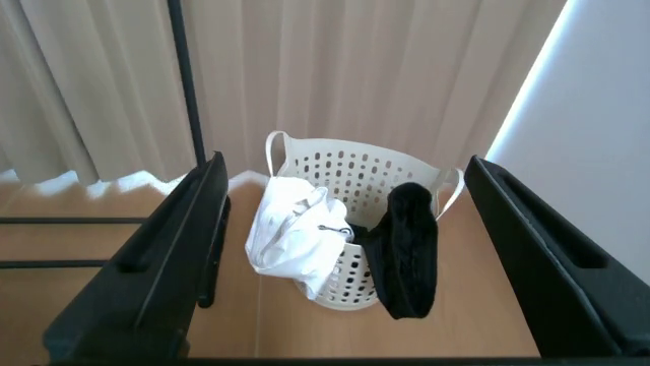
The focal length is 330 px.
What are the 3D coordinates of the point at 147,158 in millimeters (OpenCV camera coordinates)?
(-598, -97, 1108)

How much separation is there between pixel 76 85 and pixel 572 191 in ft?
4.620

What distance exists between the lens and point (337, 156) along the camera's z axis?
961 millimetres

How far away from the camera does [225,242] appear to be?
3.393ft

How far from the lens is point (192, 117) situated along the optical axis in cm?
72.0

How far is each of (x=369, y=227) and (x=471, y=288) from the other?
359 mm

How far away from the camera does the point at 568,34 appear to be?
0.910 meters

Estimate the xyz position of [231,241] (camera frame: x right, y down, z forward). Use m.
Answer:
(-0.294, 0.174, 1.040)

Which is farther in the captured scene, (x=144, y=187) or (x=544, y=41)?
(x=144, y=187)

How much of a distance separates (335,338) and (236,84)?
787 mm

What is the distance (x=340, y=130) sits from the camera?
112.3 cm

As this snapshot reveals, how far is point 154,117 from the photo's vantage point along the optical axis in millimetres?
1019

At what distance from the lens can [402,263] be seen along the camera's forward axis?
595mm

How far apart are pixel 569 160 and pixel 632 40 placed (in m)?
0.305

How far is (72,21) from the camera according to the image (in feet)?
2.729

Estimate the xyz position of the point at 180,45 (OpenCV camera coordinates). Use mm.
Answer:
(-273, -268, 618)

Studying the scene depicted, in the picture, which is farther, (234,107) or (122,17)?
(234,107)

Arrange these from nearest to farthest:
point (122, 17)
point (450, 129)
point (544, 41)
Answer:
point (122, 17)
point (544, 41)
point (450, 129)

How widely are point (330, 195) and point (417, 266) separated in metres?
0.481

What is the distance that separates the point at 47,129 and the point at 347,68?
0.971 metres

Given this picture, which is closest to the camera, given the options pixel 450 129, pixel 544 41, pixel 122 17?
pixel 122 17

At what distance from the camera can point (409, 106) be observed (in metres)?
1.092

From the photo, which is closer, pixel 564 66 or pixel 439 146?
pixel 564 66
